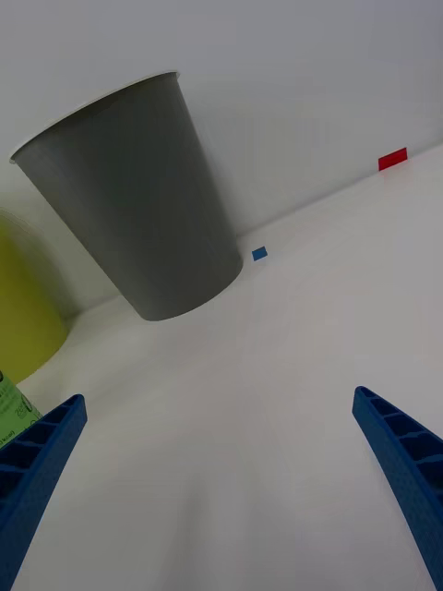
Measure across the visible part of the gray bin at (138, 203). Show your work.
Physical size: about 23.1 cm
Edge pixels: (87, 104), (187, 312)
Apparent size = sqrt((187 - 87)^2 + (312 - 104)^2) = 231 px
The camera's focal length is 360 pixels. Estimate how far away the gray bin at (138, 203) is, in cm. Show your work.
Distance = focal length * physical size / apparent size = 360 * 23.1 / 231 = 36.0 cm
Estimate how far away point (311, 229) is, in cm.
47.2
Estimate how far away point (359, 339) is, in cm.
25.4
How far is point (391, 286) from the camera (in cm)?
28.9
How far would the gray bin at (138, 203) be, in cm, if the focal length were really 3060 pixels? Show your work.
Distance = focal length * physical size / apparent size = 3060 * 23.1 / 231 = 306.0 cm
